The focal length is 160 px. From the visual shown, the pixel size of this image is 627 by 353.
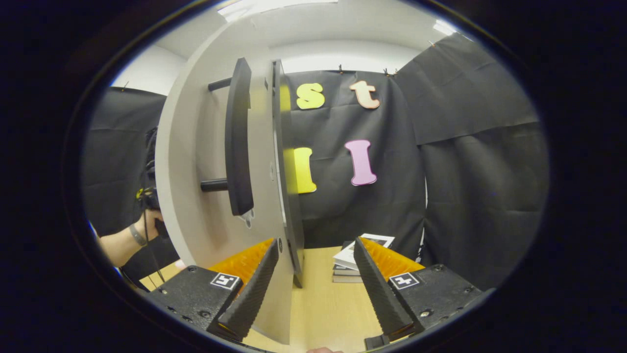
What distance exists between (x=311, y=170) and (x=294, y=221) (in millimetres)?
465

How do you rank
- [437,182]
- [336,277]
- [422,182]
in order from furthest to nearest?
[422,182]
[437,182]
[336,277]

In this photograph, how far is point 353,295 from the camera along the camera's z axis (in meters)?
0.392

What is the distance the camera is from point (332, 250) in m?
0.786

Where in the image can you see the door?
(205, 196)

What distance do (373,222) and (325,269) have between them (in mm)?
447

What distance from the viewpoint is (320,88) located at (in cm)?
86.6

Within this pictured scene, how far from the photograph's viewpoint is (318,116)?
0.866 meters

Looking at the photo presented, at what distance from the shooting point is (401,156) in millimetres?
826

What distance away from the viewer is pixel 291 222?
407mm

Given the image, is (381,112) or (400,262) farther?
(381,112)

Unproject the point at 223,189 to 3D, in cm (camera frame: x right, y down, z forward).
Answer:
(-6.4, 0.7, 9.6)

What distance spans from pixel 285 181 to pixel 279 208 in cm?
8.3

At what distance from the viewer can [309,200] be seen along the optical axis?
2.852 ft

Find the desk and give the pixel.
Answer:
(319,304)

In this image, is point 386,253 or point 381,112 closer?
point 386,253

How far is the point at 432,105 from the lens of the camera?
0.596 meters

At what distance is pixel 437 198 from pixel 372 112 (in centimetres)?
71.8

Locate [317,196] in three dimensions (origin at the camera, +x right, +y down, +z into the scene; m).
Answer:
(0.015, 0.106, 0.869)
